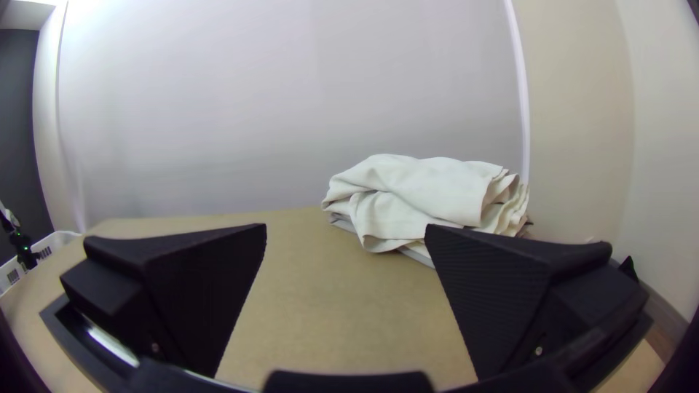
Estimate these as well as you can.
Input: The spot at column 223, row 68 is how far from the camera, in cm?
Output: 57.4
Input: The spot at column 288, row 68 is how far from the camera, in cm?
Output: 58.3
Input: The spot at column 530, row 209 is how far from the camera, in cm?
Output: 65.2
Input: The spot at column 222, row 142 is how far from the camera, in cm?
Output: 62.1
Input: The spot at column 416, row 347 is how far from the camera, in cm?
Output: 17.7
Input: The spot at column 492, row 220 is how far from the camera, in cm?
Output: 24.7
